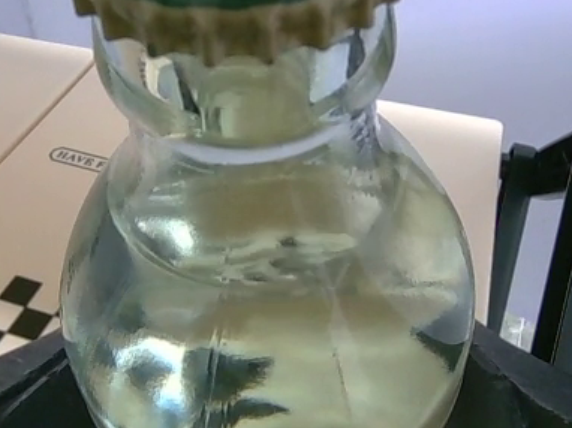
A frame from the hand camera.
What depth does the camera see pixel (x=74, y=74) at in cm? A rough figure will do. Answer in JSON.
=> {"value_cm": 33}
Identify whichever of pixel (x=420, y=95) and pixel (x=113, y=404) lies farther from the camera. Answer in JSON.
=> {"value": "pixel (x=420, y=95)"}
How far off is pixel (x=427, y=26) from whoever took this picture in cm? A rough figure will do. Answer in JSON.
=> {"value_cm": 41}
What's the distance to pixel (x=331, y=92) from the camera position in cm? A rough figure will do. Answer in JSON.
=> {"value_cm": 7}
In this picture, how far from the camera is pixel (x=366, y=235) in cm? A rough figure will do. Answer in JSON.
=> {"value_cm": 8}
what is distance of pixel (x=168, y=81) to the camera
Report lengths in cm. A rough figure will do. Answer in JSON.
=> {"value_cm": 7}
